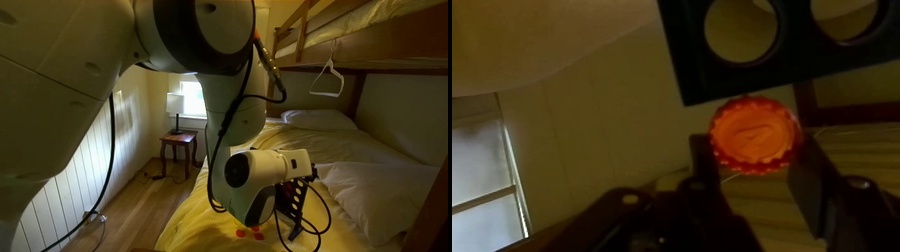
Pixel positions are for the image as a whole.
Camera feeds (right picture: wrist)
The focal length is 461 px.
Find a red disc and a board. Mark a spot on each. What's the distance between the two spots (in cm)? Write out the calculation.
Red disc: pixel (755, 136), depth: about 15.6 cm
Board: pixel (794, 17), depth: about 14.7 cm
Difference in the image plane: about 4.0 cm
Depth difference = 15.6 - 14.7 = 0.9 cm
Total distance = sqrt(difference in the image plane^2 + depth difference^2) = sqrt(4.0^2 + 0.9^2) = 4.1 cm
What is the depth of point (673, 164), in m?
1.645
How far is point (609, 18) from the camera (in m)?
0.496
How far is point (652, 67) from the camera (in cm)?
161.7
